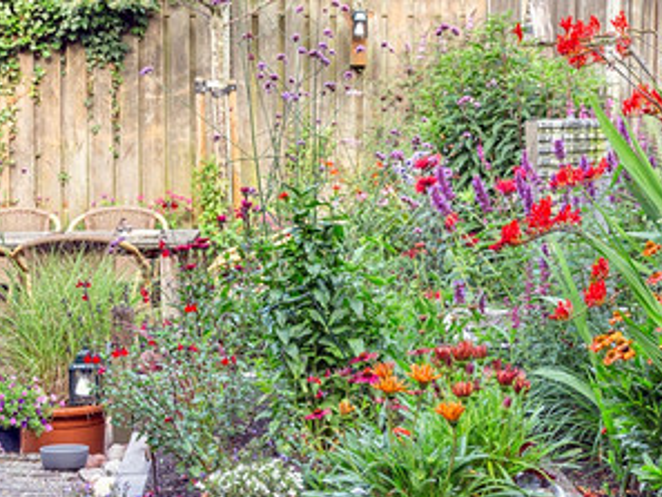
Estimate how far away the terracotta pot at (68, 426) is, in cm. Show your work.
Opposite edges: (21, 431), (105, 430)
True span ~ 39.4 cm
Span in the image = sqrt((105 - 21)**2 + (431 - 430)**2) = 84 px
Focal length ~ 1130 px
Distance = focal length * true span / span in the image = 1130 * 39.4 / 84 = 530.0 cm
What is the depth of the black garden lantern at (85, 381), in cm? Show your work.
Opposite edges: (85, 350), (85, 404)
True span ~ 25.8 cm
Span in the image = 404 - 350 = 54 px
Distance = focal length * true span / span in the image = 1130 * 25.8 / 54 = 539.9 cm
